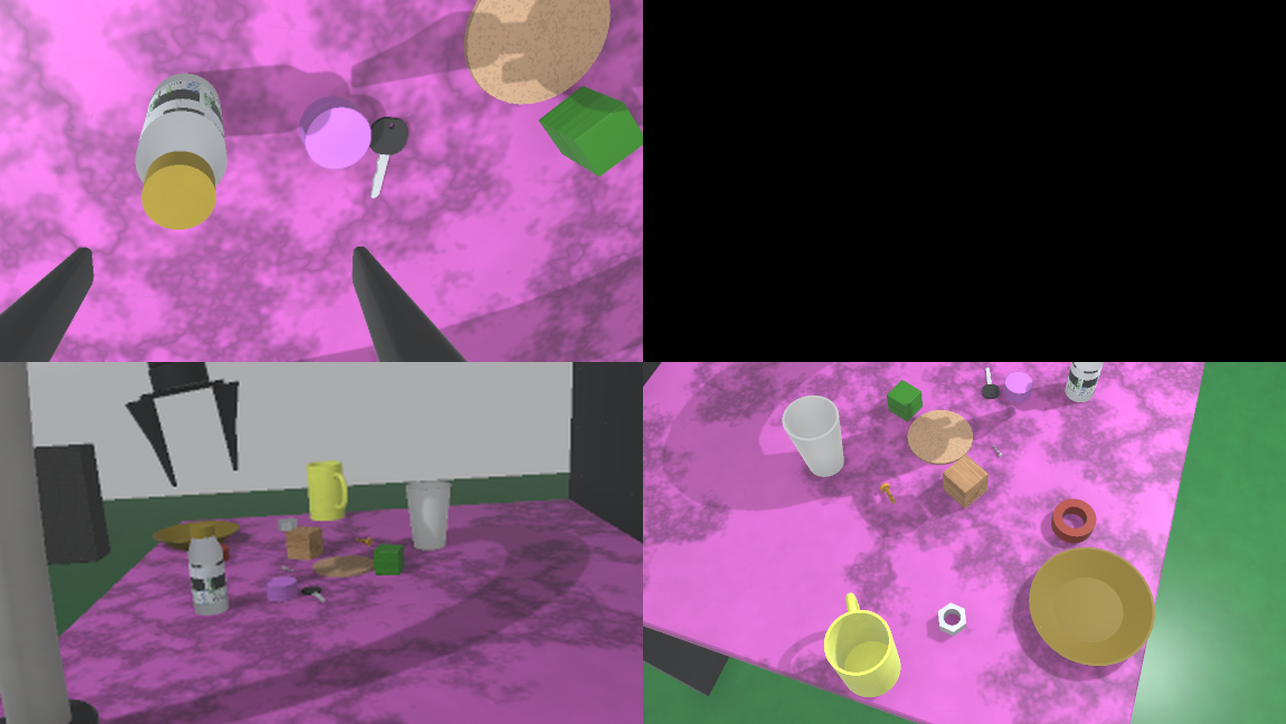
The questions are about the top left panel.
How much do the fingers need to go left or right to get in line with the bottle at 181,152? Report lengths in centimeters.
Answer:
left by 2.1 cm
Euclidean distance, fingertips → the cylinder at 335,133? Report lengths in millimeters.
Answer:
162 mm
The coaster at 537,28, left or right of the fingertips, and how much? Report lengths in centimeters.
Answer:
right by 18.4 cm
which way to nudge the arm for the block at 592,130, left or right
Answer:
right
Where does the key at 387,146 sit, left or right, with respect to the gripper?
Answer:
right
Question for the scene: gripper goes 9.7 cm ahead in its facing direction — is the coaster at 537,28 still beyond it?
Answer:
yep
